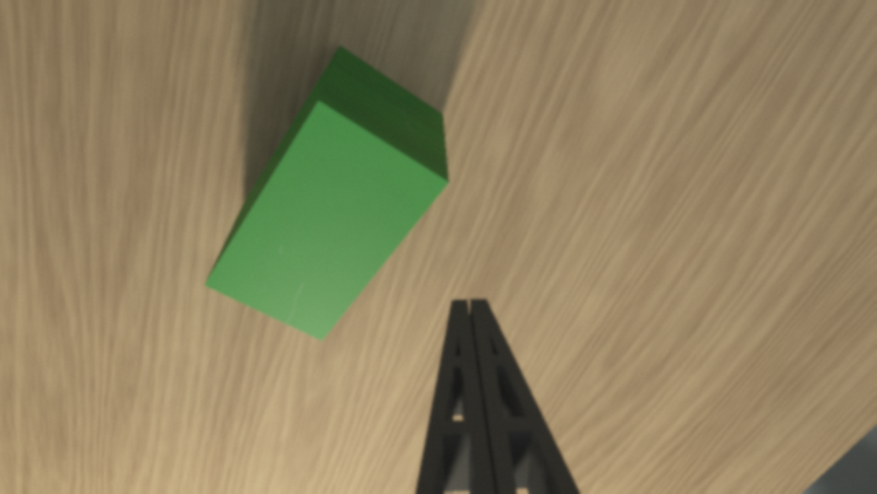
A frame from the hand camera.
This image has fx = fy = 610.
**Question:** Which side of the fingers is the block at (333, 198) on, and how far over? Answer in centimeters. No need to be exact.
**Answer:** left: 3cm

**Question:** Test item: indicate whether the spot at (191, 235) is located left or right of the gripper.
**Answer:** left

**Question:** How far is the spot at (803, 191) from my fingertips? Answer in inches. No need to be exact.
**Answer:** around 6in

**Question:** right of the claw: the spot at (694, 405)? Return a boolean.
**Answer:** true

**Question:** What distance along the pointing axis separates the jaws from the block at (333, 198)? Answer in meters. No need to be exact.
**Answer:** around 0.03m

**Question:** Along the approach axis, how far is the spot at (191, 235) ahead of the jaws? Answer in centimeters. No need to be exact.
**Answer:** around 8cm

